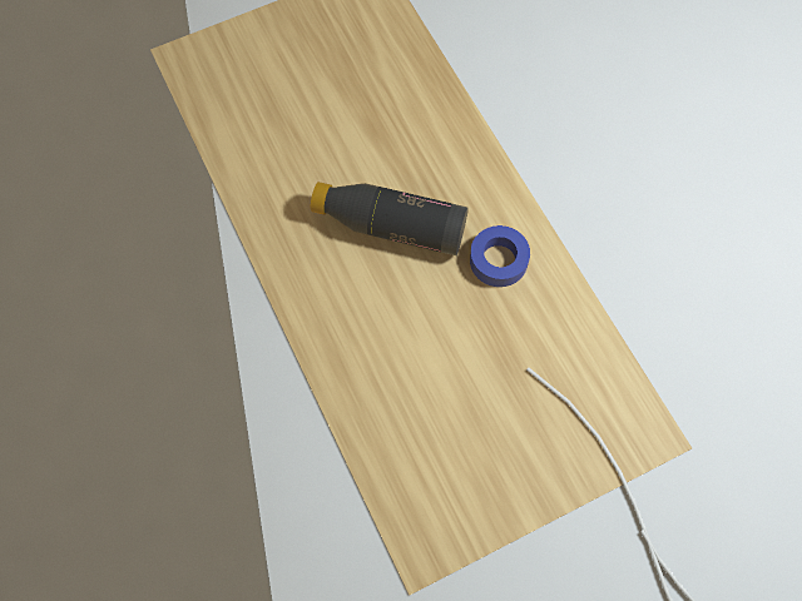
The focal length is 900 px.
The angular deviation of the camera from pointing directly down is 23 degrees.
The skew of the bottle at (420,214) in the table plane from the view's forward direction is 74 degrees.
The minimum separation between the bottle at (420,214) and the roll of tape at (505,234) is 12 mm.
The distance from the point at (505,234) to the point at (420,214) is 87 mm.
